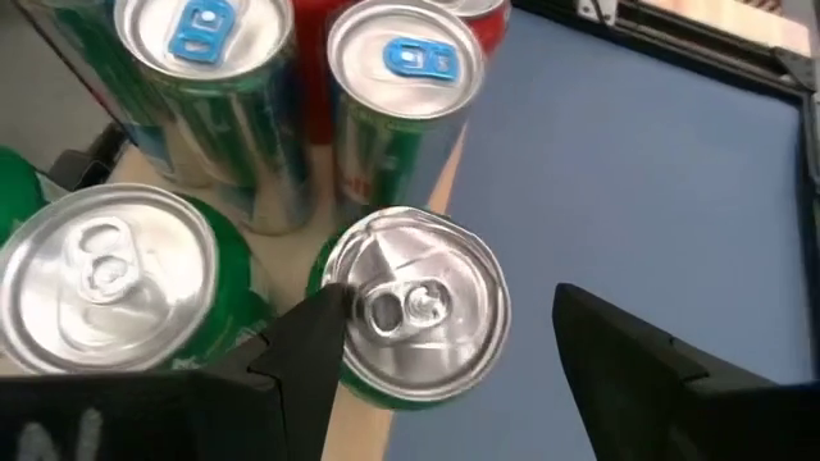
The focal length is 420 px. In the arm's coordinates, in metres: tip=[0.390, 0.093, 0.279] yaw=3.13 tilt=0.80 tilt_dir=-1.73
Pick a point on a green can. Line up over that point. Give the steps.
Green can: at (417, 307)
Where the gripper would land: (453, 303)
Gap right in the image ≈ -0.010 m
Gap up in the image ≈ -0.002 m
Image right, in the arm's axes = (cos(yaw), sin(yaw)) = (cos(3.13), sin(3.13)) = (-1.000, 0.012)
Image up, in the arm's axes = (-sin(yaw), cos(yaw)) = (-0.012, -1.000)
Move = gap right × image right + gap up × image up = -0.010 × (-1.000, 0.012) + (-0.002) × (-0.012, -1.000) = (0.010, 0.002) m
Target = tip + move = (0.390, 0.093) + (0.010, 0.002) = (0.400, 0.095) m
Distance to move = √(0.010² + 0.002²) = 0.010 m
Already lined up (within 0.02 m)? 0.010 < 0.02, so yes
